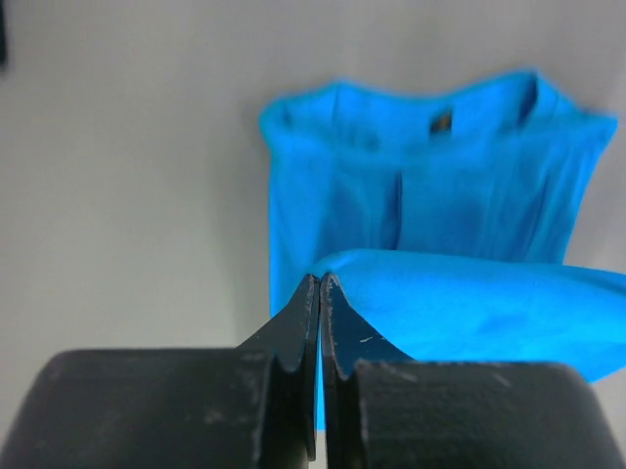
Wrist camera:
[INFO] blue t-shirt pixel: (x=430, y=176)
